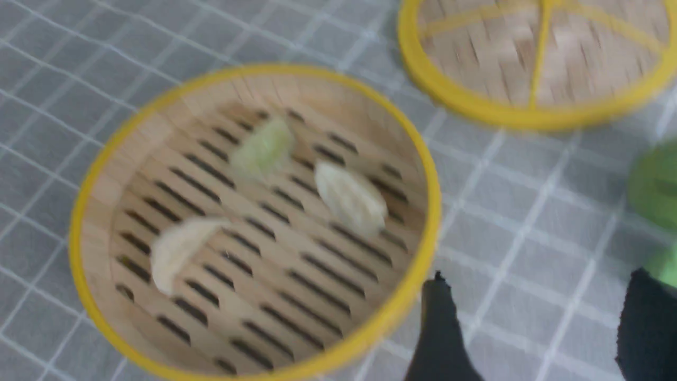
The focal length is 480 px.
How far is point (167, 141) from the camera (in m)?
0.329
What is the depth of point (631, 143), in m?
0.340
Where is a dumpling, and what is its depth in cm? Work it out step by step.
Location: (351, 196)
Edge pixels: (317, 163), (382, 228)
Apparent span = sqrt((382 - 317)**2 + (228 - 163)**2) = 92 px
True span ~ 6.0 cm
Distance = focal length * true span / apparent span = 480 * 6.0 / 92 = 31.3 cm
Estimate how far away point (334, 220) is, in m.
0.310
